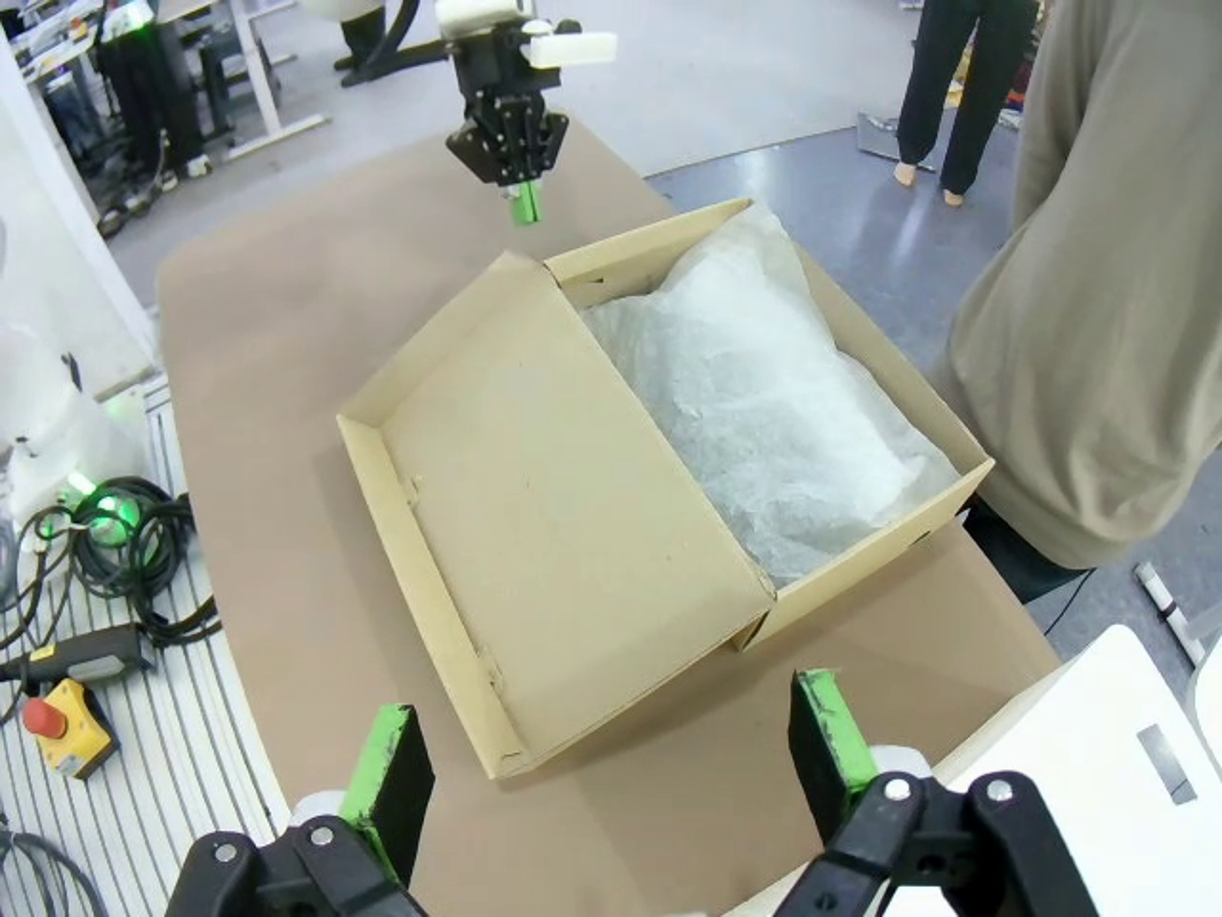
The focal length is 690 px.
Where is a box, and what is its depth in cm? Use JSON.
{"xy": [569, 572], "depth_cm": 47.8}
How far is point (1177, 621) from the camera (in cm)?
131.5
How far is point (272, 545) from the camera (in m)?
0.545
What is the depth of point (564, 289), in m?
0.578
